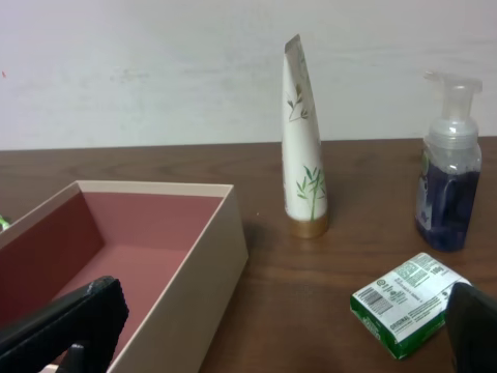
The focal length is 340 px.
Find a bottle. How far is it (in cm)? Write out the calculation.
Pixel: (452, 151)
Edges: (422, 160), (480, 164)
Size in pixels = sqrt((480 - 422)^2 + (164 - 160)^2) = 58 px
True size ≈ 5.2 cm
Distance from the camera = focal length * true size / size in pixels = 340 * 5.2 / 58 = 30.5 cm
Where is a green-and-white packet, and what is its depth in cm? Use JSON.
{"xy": [400, 304], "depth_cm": 26.0}
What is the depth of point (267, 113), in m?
0.604
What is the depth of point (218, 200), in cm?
32.6
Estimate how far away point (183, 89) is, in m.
0.608
